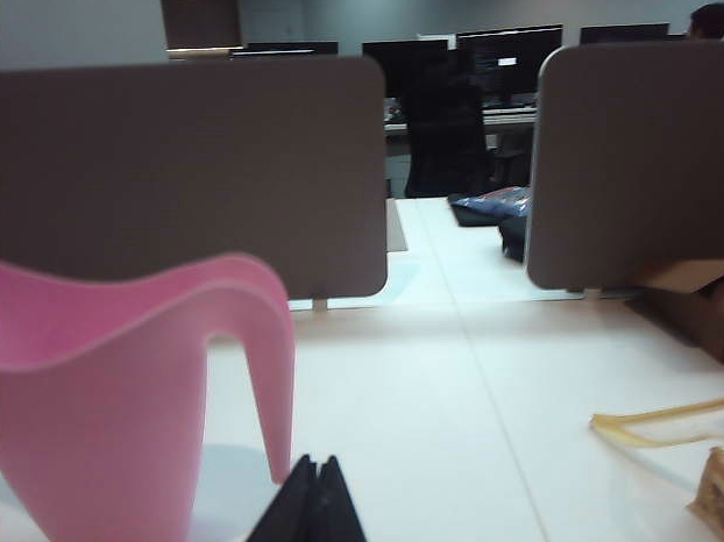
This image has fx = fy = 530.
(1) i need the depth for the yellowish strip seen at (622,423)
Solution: 50.5 cm
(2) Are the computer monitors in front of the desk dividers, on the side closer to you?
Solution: No, the monitors are in the background, beyond the dividers.
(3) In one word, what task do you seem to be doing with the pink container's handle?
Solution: Grasping
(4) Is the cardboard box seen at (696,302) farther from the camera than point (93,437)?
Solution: Yes
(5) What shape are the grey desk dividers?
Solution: They are flat rectangular panels with rounded corners.
